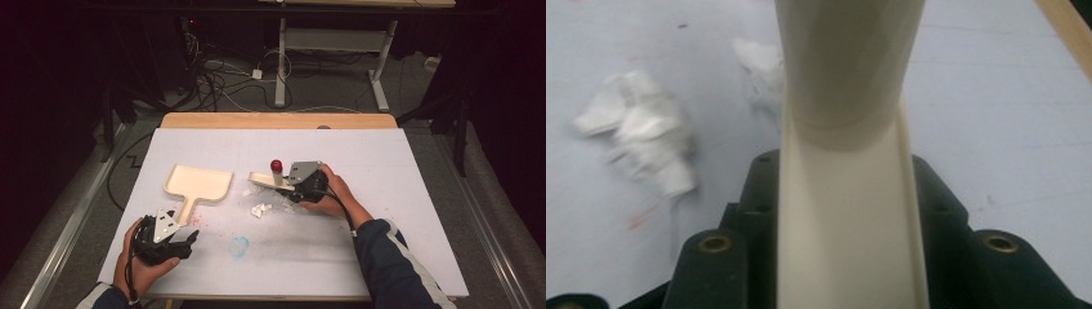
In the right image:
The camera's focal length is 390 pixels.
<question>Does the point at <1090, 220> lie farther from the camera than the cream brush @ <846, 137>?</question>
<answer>yes</answer>
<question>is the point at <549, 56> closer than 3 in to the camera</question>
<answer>no</answer>
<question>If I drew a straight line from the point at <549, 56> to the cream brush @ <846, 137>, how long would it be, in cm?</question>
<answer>12.7 cm</answer>
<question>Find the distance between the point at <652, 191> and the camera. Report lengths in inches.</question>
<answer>5.3 in</answer>
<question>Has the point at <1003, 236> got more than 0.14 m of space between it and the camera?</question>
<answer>no</answer>
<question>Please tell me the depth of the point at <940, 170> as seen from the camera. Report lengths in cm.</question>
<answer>18.8 cm</answer>
